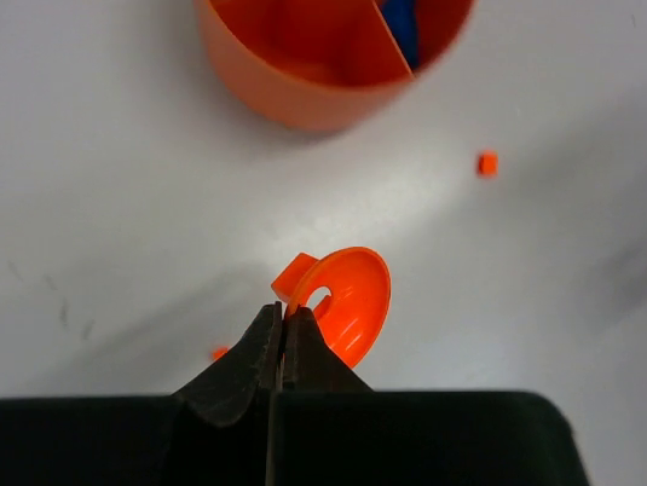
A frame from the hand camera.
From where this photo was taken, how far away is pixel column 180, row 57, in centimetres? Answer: Around 30.5 centimetres.
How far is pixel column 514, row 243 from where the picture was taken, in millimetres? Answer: 352 millimetres, roughly.
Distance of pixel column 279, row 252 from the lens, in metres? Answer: Pixel column 279, row 252 sits about 0.313 metres away.
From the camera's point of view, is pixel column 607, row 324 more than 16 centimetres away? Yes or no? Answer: Yes
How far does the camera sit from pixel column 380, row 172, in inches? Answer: 13.0 inches or so.
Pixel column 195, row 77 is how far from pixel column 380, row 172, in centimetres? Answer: Just about 13.8 centimetres.
